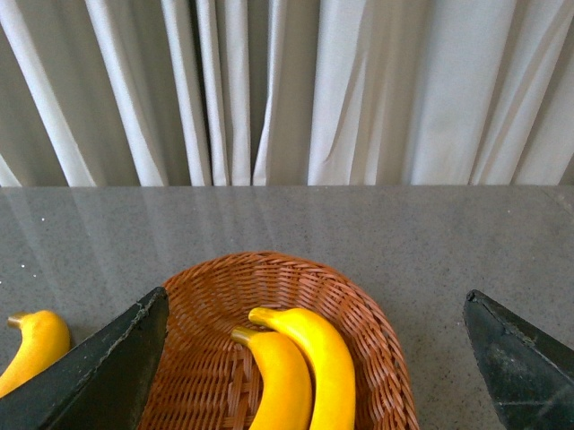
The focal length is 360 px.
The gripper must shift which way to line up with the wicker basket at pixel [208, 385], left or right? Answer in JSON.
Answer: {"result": "left"}
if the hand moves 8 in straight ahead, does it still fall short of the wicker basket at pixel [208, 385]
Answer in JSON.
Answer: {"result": false}
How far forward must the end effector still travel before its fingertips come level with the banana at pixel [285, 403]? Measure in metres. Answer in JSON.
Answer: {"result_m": 0.079}
